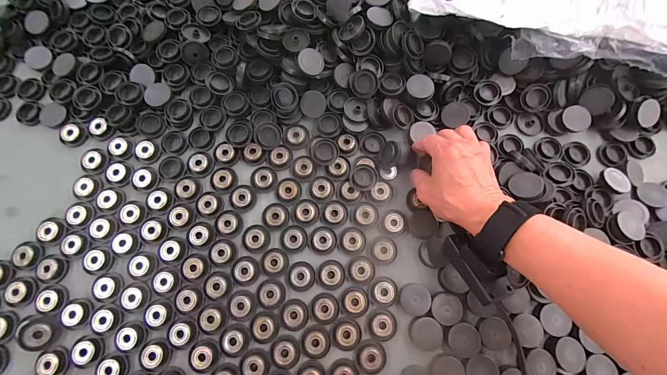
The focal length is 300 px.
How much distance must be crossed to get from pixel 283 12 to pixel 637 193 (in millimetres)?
491

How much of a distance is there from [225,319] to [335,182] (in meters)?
0.196

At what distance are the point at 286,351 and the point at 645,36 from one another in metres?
0.516

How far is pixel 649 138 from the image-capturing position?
377mm

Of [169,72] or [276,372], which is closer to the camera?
[276,372]

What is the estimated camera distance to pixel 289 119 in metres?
0.382

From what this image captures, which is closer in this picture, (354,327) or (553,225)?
(553,225)

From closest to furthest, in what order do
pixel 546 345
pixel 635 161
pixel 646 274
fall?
pixel 646 274
pixel 546 345
pixel 635 161

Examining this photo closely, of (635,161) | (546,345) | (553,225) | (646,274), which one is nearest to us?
(646,274)

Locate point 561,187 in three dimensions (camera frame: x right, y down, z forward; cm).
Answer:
(27.0, 0.0, 35.2)

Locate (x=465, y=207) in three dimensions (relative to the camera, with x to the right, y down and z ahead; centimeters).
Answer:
(12.2, 1.8, 27.4)

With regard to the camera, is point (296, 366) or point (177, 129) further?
point (177, 129)

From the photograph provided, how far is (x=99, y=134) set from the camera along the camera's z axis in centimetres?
37.6

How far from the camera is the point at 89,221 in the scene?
1.142 ft

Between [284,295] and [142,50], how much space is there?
36.3 cm

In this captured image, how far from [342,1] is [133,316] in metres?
0.435

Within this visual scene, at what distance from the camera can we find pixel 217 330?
320 millimetres

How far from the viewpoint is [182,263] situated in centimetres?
33.7

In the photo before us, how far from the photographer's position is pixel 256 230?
34.5 cm

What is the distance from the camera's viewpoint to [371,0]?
1.220 ft

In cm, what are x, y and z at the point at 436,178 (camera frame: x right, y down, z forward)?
(10.1, -0.8, 29.0)

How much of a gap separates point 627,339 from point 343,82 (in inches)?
13.48

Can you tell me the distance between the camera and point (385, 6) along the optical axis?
370 millimetres
